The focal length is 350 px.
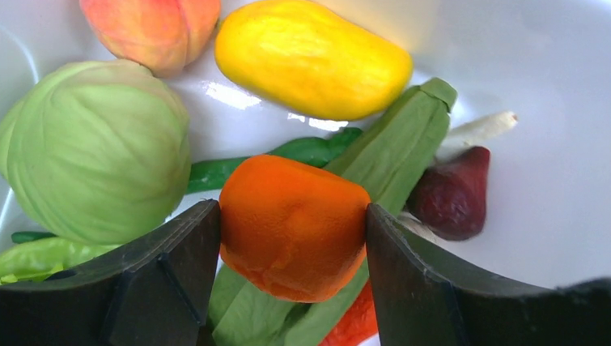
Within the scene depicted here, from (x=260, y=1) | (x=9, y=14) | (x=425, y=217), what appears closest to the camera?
(x=9, y=14)

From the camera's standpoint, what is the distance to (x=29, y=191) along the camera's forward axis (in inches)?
6.17

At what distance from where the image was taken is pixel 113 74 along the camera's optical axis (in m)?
0.168

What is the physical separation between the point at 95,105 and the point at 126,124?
0.015 metres

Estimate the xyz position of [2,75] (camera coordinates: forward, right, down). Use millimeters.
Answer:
(167, -147, -47)

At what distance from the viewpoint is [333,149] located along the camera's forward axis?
0.242m

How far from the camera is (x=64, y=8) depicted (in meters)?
0.185

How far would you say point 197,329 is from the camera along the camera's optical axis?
0.116 metres

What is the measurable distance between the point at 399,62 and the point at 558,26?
0.281ft

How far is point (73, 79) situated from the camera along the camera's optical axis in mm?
161

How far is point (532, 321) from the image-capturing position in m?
0.043

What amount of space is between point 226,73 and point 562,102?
0.180 m

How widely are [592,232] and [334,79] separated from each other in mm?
147

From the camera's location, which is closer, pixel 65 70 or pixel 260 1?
pixel 65 70

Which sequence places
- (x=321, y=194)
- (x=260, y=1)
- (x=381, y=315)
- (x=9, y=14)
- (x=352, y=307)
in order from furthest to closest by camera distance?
(x=352, y=307), (x=260, y=1), (x=9, y=14), (x=321, y=194), (x=381, y=315)

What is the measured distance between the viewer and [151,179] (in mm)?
167

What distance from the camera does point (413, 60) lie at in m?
0.223

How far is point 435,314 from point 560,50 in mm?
149

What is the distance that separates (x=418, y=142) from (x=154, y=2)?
0.530 feet

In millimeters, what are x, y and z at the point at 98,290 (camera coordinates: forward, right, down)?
(62, -37, 21)

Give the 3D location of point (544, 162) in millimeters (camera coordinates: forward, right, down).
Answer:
(191, 130, -6)

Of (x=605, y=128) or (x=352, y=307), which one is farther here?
(x=352, y=307)

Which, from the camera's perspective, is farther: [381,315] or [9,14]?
[9,14]
